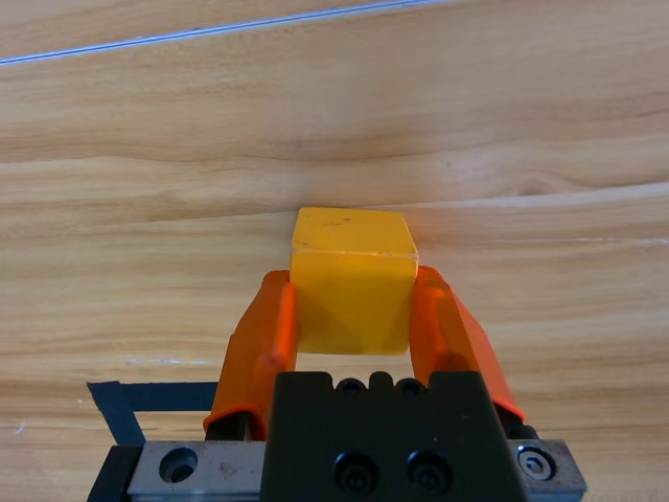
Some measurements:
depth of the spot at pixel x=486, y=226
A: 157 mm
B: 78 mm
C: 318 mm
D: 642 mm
A
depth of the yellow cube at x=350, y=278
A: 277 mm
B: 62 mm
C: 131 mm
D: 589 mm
C
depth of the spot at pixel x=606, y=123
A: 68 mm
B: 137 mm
B
